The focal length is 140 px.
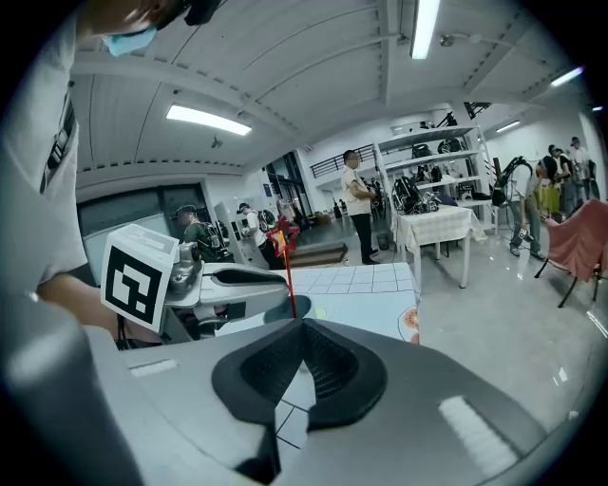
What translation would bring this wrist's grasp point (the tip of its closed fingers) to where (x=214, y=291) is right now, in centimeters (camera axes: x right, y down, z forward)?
(-8.1, -0.8, 1.8)

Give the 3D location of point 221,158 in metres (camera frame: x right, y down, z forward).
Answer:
(-1.853, -1.988, 2.671)

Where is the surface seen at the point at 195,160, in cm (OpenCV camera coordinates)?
(-226.6, -177.9, 229.9)

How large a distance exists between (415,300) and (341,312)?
0.594ft

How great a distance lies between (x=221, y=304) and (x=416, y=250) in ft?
4.556

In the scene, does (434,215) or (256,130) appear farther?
(256,130)

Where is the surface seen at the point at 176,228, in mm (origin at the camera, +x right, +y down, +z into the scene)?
(-2612, -370, 2349)

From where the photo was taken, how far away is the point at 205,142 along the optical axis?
194.8 cm

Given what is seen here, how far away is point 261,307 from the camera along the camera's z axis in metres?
0.147

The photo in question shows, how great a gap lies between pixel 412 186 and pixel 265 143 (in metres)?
3.032

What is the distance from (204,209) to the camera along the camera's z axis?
288.2 cm

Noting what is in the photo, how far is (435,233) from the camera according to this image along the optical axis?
94.8 cm

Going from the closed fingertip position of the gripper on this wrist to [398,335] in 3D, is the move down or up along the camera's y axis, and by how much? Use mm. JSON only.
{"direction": "down", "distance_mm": 112}

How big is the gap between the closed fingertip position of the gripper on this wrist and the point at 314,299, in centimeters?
33.8

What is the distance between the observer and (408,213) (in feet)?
4.136

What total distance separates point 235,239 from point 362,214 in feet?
8.025

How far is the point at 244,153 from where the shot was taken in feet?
9.337

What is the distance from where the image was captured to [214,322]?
0.400ft

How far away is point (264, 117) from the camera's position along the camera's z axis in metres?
1.736

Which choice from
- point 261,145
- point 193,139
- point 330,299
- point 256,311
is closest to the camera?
point 256,311

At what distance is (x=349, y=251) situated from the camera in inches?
122.29

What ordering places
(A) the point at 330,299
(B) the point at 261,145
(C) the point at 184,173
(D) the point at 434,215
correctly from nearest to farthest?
(A) the point at 330,299 → (D) the point at 434,215 → (C) the point at 184,173 → (B) the point at 261,145

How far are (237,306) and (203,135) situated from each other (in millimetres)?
2974

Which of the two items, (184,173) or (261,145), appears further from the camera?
(261,145)

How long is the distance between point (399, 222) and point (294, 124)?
2.737 meters

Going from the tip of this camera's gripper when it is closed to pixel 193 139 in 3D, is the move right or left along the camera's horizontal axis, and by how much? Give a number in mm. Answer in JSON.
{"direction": "left", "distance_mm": 1837}
